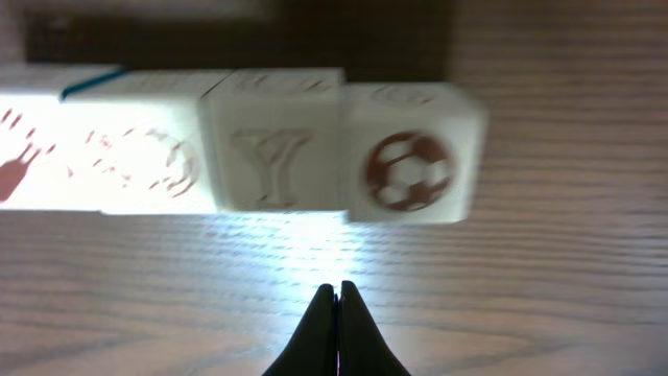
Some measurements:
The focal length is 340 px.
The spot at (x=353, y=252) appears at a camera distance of 13 cm.
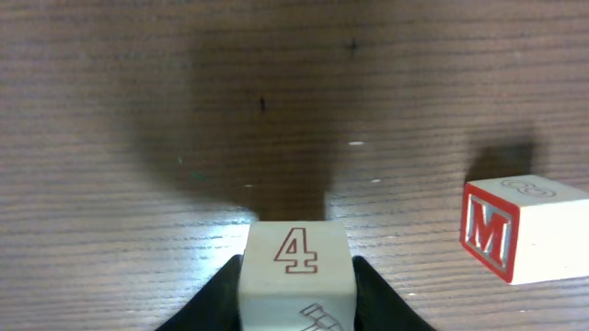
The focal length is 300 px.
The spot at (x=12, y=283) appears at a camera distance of 12 cm.
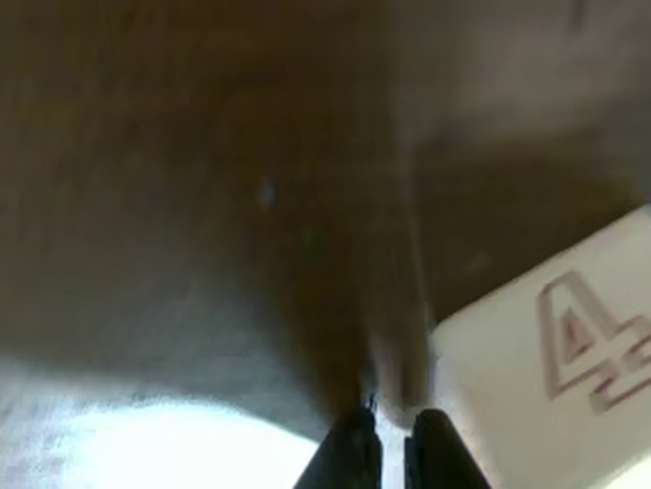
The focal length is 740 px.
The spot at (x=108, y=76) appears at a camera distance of 7 cm.
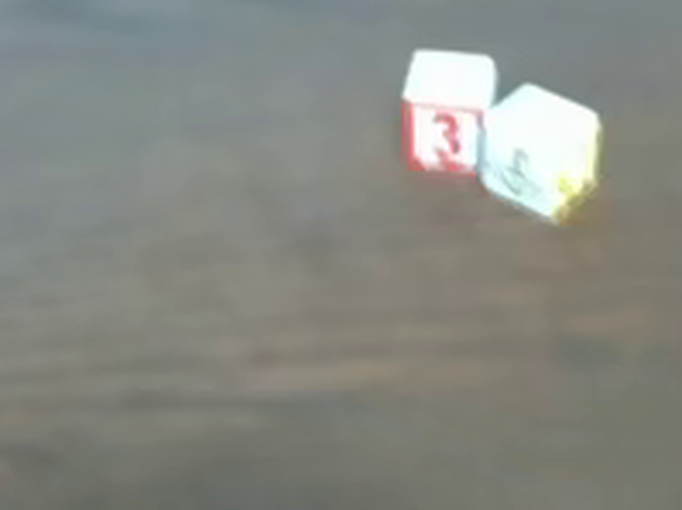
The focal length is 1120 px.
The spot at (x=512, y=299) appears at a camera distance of 37 cm.
